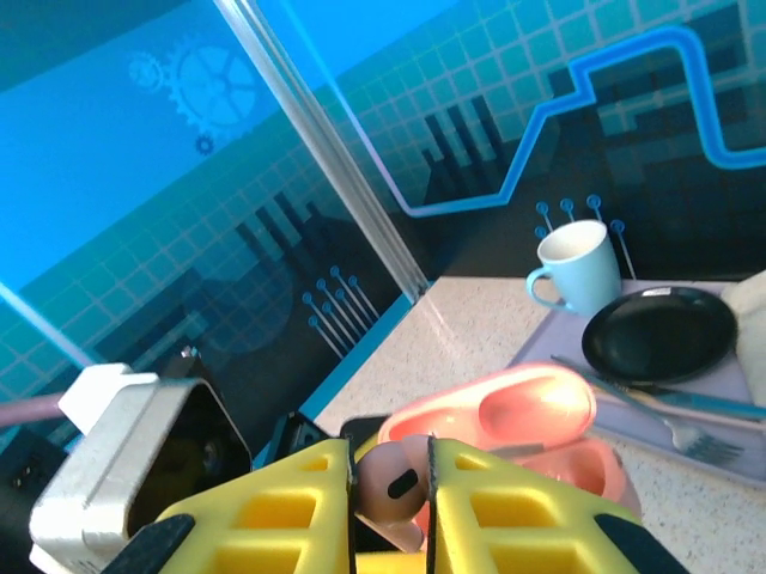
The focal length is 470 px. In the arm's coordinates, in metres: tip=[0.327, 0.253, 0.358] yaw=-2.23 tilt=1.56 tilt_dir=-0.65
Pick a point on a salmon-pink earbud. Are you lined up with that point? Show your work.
Salmon-pink earbud: pixel (389, 484)
Going straight down, the gripper lands at: (391, 465)
Error right in the picture ≈ 0.001 m
Error up in the picture ≈ -0.006 m
Picture right, in the arm's axes = (cos(yaw), sin(yaw)) = (cos(-2.23), sin(-2.23)) = (-0.612, -0.790)
Picture up, in the arm's axes = (-sin(yaw), cos(yaw)) = (0.790, -0.612)
Move = error right × picture right + error up × picture up = 0.001 × (-0.612, -0.790) + (-0.006) × (0.790, -0.612) = (-0.005, 0.003) m
Goal = tip + move = (0.327, 0.253) + (-0.005, 0.003) = (0.322, 0.256) m
Length of the move = √((-0.005)² + 0.003²) = 0.006 m
Lined up (within 0.02 m)? 0.006 < 0.02, so yes
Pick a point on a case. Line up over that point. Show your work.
Case: pixel (503, 413)
Going straight down, the gripper lands at: (391, 465)
Error right in the picture ≈ 0.020 m
Error up in the picture ≈ 0.030 m
Picture right, in the arm's axes = (cos(yaw), sin(yaw)) = (cos(-2.23), sin(-2.23)) = (-0.612, -0.790)
Picture up, in the arm's axes = (-sin(yaw), cos(yaw)) = (0.790, -0.612)
Move = error right × picture right + error up × picture up = 0.020 × (-0.612, -0.790) + 0.030 × (0.790, -0.612) = (0.011, -0.034) m
Goal = tip + move = (0.327, 0.253) + (0.011, -0.034) = (0.338, 0.219) m
Length of the move = √(0.011² + (-0.034)²) = 0.036 m
Lined up before the move (within 0.02 m)? 0.036 ≥ 0.02, so no
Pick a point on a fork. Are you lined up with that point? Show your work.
Fork: pixel (691, 439)
Going straight down, the gripper lands at: (391, 465)
Error right in the picture ≈ 0.117 m
Error up in the picture ≈ 0.237 m
Picture right, in the arm's axes = (cos(yaw), sin(yaw)) = (cos(-2.23), sin(-2.23)) = (-0.612, -0.790)
Picture up, in the arm's axes = (-sin(yaw), cos(yaw)) = (0.790, -0.612)
Move = error right × picture right + error up × picture up = 0.117 × (-0.612, -0.790) + 0.237 × (0.790, -0.612) = (0.116, -0.237) m
Goal = tip + move = (0.327, 0.253) + (0.116, -0.237) = (0.443, 0.016) m
Length of the move = √(0.116² + (-0.237)²) = 0.264 m
Lined up (within 0.02 m)? 0.264 ≥ 0.02, so no
